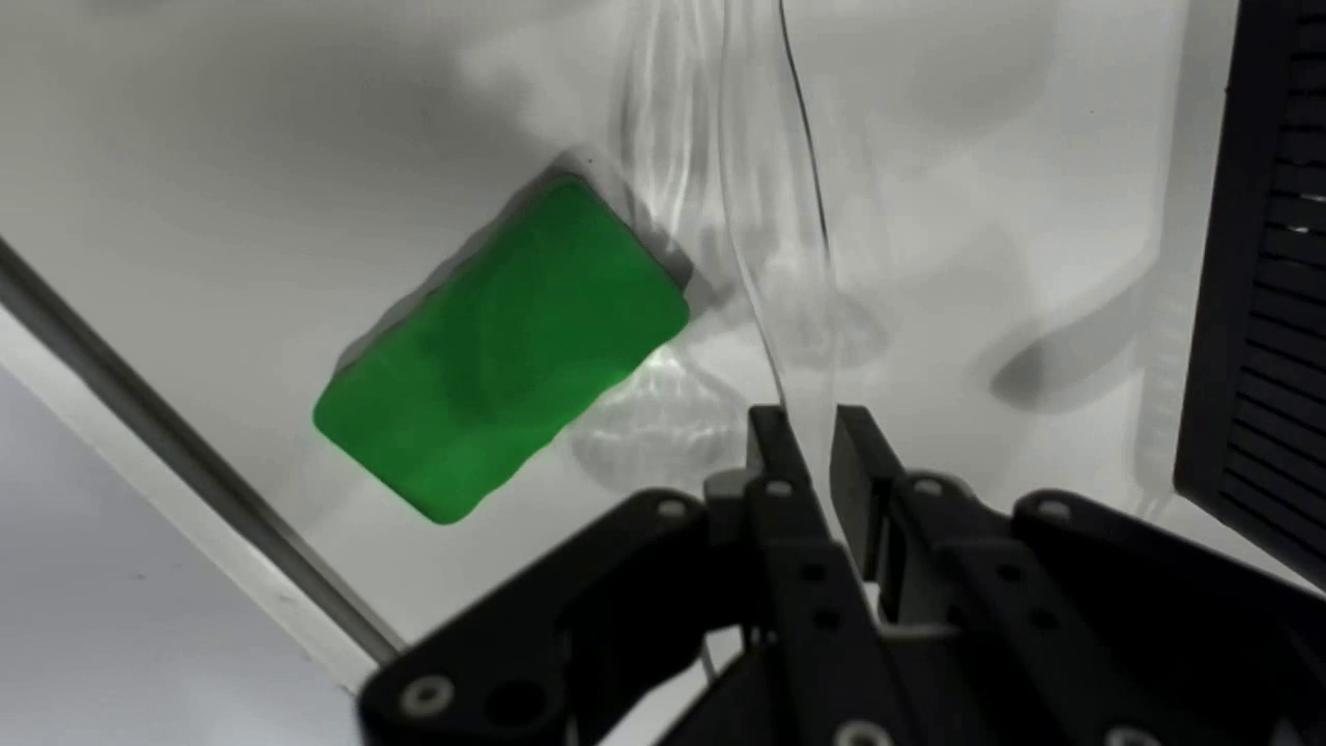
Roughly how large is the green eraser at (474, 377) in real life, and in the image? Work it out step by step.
Actual span ≈ 10.7 cm
Edge pixels: (369, 469), (635, 238)
Apparent span = sqrt((635 - 369)^2 + (469 - 238)^2) = 352 px
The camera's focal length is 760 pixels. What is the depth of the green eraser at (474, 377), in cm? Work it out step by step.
Distance = focal length * actual span / apparent span = 760 * 10.7 / 352 = 23.1 cm
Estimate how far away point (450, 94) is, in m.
0.212
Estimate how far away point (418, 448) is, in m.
0.228
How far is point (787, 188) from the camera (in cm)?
23.8
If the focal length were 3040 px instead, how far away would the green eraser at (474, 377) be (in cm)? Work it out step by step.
Distance = focal length * actual span / apparent span = 3040 * 10.7 / 352 = 92.4 cm
